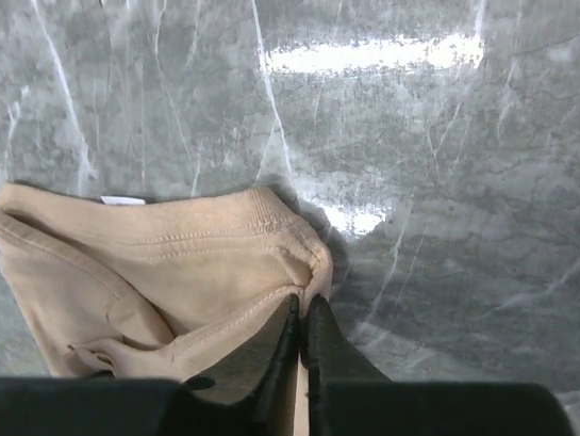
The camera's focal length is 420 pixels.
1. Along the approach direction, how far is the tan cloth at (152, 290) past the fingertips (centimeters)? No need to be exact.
3 cm
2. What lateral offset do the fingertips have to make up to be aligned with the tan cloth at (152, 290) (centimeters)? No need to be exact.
7 cm to the left
